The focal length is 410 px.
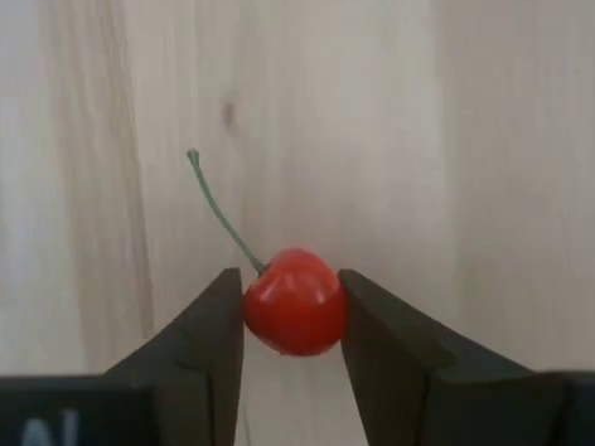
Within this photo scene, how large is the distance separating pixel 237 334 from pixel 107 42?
0.345ft

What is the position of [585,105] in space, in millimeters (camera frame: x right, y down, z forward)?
(81, -33, 123)

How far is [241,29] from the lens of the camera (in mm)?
123

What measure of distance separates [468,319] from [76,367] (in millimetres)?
125

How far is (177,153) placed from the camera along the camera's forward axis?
12.5cm

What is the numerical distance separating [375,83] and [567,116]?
55mm

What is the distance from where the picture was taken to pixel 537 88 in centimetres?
12.3

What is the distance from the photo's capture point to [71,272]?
0.127 meters

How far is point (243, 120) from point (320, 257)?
1.89 inches

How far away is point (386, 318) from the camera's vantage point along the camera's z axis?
0.078m

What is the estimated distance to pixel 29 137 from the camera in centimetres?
12.5

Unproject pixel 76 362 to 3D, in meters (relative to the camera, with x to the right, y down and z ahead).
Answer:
(-0.073, 0.046, 0.128)

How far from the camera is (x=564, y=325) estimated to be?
12.6 centimetres

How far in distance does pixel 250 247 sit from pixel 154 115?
0.168ft

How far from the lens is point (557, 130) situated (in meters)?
0.124

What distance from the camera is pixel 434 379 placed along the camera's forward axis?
6.2cm

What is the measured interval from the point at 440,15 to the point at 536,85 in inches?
1.33

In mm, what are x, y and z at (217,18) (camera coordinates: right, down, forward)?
(-25, -63, 122)
